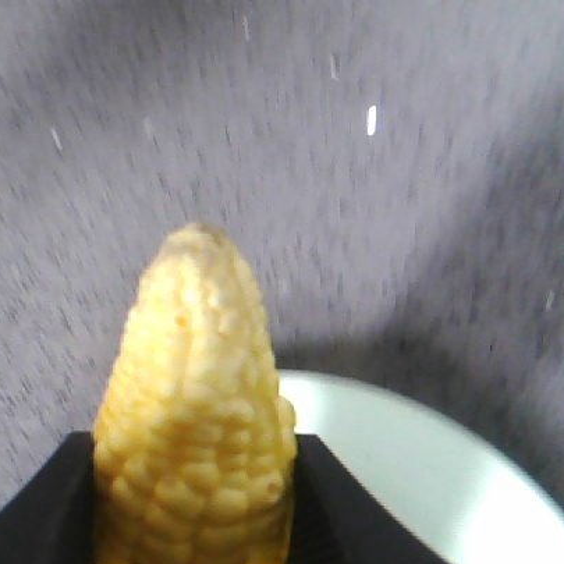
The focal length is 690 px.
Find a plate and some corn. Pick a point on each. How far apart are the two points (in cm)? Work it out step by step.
Plate: at (451, 488), depth ≈ 20.7 cm
Corn: at (194, 428), depth ≈ 9.4 cm
Gap across the image ≈ 8.6 cm
Depth gap = 20.7 - 9.4 = 11.3 cm
Distance = √(gap across the image² + depth gap²) = √(8.6² + 11.3²) = 14.2 cm
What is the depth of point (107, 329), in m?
0.262
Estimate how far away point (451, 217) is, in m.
0.230
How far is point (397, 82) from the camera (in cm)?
24.0
